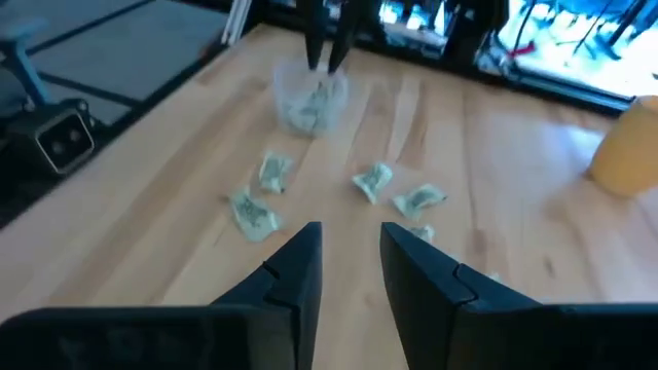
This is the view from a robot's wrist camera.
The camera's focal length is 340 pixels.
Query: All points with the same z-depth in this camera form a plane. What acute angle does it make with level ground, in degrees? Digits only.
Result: 45
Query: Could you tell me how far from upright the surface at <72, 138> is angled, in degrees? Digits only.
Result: 13
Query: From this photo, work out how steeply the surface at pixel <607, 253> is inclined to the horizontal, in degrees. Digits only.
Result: 0
